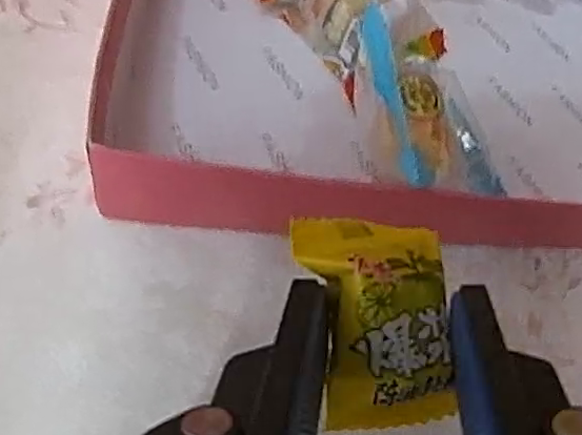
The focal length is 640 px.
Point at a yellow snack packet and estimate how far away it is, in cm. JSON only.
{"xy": [387, 369], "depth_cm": 11.4}
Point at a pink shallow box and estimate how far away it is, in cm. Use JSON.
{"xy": [218, 122], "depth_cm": 18.6}
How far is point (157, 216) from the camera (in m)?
0.16
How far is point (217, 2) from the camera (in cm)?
21.4
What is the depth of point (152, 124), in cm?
17.9
